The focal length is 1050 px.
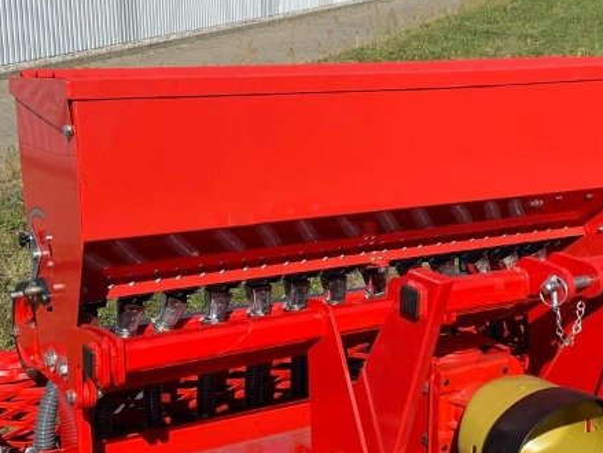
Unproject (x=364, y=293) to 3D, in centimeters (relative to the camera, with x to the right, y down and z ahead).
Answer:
(21, 22, 349)

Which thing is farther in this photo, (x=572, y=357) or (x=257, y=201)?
(x=572, y=357)

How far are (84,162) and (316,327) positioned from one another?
886 millimetres

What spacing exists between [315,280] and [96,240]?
0.86m

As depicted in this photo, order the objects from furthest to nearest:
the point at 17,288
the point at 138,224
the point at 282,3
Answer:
the point at 282,3, the point at 17,288, the point at 138,224

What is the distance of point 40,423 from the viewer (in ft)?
10.7

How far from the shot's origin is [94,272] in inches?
115

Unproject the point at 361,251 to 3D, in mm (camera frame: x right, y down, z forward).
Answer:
(192, 80, 3315)

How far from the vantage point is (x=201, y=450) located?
3.64 m

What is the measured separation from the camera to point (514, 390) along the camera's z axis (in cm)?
307

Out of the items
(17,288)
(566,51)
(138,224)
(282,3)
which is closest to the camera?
(138,224)

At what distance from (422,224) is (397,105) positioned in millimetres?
457

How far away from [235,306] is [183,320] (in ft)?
1.01

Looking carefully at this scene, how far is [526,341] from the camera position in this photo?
407 cm

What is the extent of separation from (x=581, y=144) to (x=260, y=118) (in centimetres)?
117

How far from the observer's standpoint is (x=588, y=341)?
3640mm

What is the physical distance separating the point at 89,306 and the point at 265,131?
0.71 meters

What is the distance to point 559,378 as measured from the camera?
3798 millimetres

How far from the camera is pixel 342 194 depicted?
10.0 ft

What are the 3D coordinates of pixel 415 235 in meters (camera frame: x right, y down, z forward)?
(0.37, 0.03, 3.38)

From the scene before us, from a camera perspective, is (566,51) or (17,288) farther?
(566,51)

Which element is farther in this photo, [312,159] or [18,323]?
[18,323]

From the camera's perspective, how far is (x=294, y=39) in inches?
924
